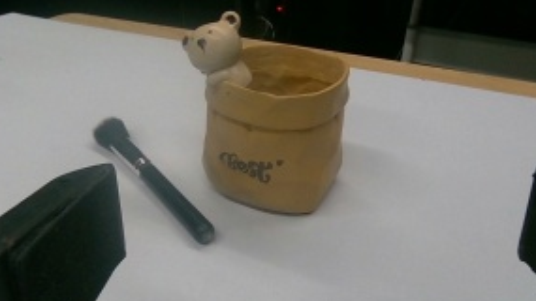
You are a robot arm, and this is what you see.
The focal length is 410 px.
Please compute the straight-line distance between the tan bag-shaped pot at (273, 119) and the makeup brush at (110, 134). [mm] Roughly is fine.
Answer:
148 mm
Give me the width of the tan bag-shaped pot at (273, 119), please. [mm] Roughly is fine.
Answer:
73 mm
